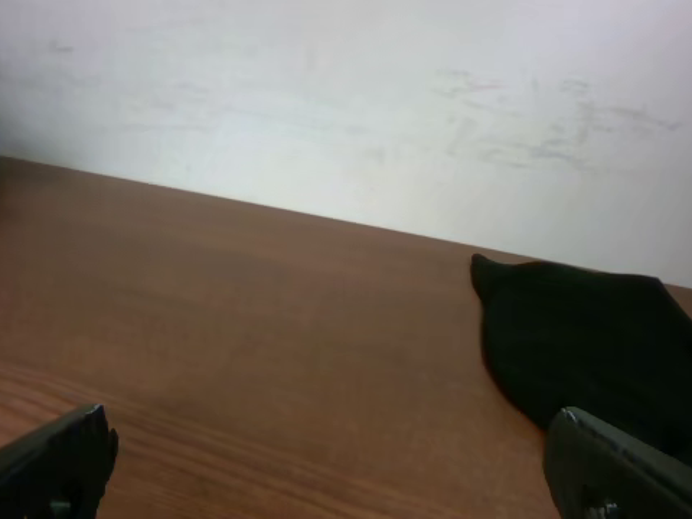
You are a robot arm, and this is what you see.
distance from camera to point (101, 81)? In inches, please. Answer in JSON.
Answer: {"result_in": 24.9}
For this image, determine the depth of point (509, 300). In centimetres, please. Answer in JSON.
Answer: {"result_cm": 48.2}
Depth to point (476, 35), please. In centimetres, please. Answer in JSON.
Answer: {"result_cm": 50.9}
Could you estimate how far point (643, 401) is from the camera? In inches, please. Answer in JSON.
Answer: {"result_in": 14.2}
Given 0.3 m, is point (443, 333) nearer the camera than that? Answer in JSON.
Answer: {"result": false}
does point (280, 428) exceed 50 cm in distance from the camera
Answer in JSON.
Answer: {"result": false}
